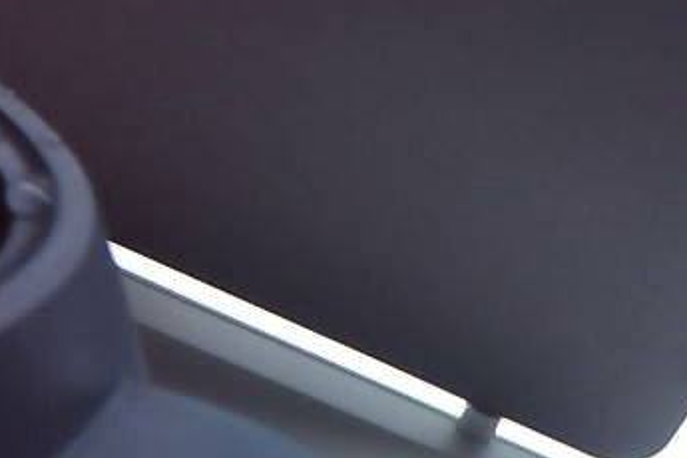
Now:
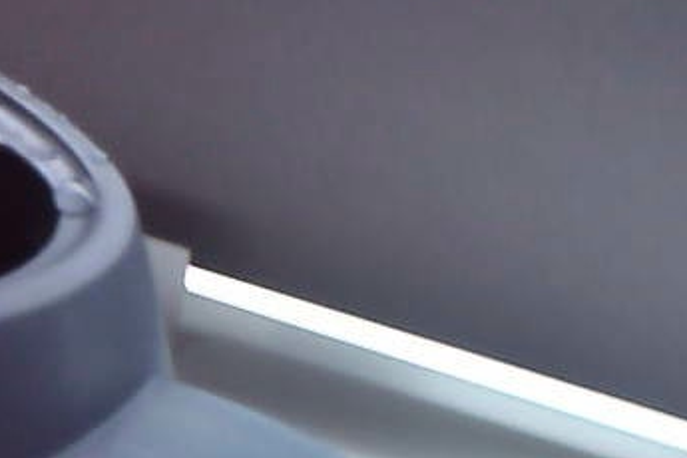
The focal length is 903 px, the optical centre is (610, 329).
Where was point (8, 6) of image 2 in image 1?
out of view
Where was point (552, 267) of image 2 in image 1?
[320, 217]
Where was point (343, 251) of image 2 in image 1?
[77, 158]
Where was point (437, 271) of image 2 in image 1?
[188, 198]
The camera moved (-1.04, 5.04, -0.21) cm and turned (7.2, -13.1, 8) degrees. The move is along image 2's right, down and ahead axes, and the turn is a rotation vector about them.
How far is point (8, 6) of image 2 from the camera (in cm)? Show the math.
In image 1: out of view, so can't triangulate
Depth ≈ 50.4 cm
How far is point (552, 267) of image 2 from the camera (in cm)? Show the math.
In image 1: (320, 217)
Lens distortion: small
Without the rotation = (320, 217) rotated by (-7.2, 13.1, -8) degrees = (532, 359)
Parallax in y = 359 − 267 = 92 px
Pixels from centre = 359 − 329 = 30 px
Depth = (focal length × move down − pixels from centre × move ahead) / parallax = (903 × 5.04 − 30 × (-0.21)) / 92 = (4551.12 − (-6.3)) / 92 = 4557.42 / 92 = 49.5 cm
